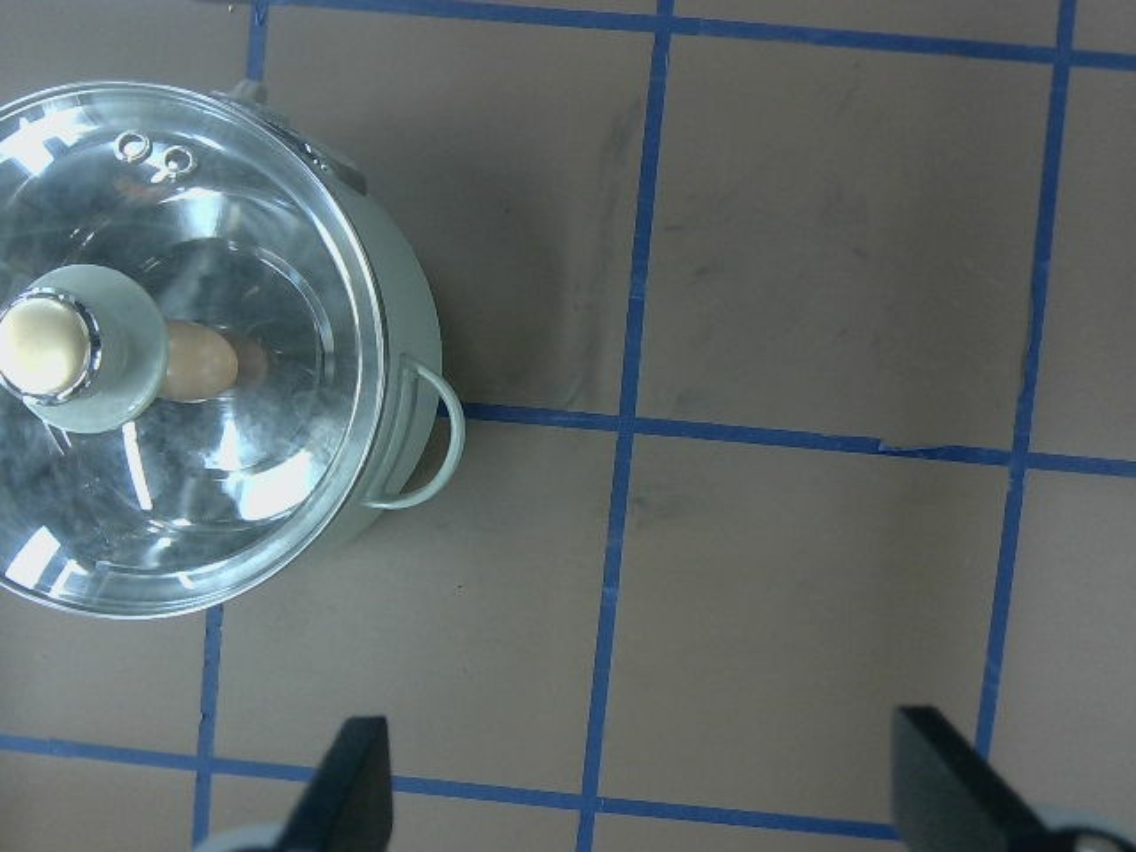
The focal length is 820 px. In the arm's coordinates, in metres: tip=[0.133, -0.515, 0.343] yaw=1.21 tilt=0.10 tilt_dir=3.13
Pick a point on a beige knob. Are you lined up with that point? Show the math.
Beige knob: at (45, 341)
Where the gripper would land: (613, 520)
Offset right in the image ≈ -0.212 m
Offset up in the image ≈ 0.093 m
Image right, in the arm's axes = (cos(yaw), sin(yaw)) = (cos(1.21), sin(1.21)) = (0.353, 0.936)
Image up, in the arm's axes = (-sin(yaw), cos(yaw)) = (-0.936, 0.353)
Move = offset right × image right + offset up × image up = -0.212 × (0.353, 0.936) + 0.093 × (-0.936, 0.353) = (-0.162, -0.166) m
New position = tip + move = (0.133, -0.515) + (-0.162, -0.166) = (-0.029, -0.681) m
Length of the move = √((-0.162)² + (-0.166)²) = 0.232 m
Lined up (within 0.02 m)? 0.232 ≥ 0.02, so no
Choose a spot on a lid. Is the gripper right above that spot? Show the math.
Lid: at (190, 332)
Where the gripper would land: (613, 520)
Offset right in the image ≈ -0.213 m
Offset up in the image ≈ 0.109 m
Image right, in the arm's axes = (cos(yaw), sin(yaw)) = (cos(1.21), sin(1.21)) = (0.353, 0.936)
Image up, in the arm's axes = (-sin(yaw), cos(yaw)) = (-0.936, 0.353)
Move = offset right × image right + offset up × image up = -0.213 × (0.353, 0.936) + 0.109 × (-0.936, 0.353) = (-0.177, -0.161) m
New position = tip + move = (0.133, -0.515) + (-0.177, -0.161) = (-0.044, -0.676) m
Length of the move = √((-0.177)² + (-0.161)²) = 0.239 m
Lined up (within 0.02 m)? 0.239 ≥ 0.02, so no
